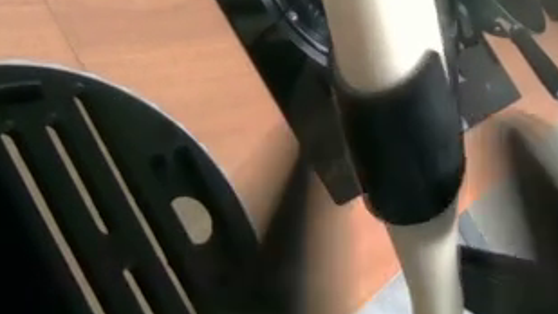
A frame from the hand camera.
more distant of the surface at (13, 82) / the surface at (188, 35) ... the surface at (188, 35)
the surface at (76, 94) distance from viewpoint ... 20.2cm
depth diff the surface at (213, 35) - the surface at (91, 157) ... 40.6cm
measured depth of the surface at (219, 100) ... 56.3cm
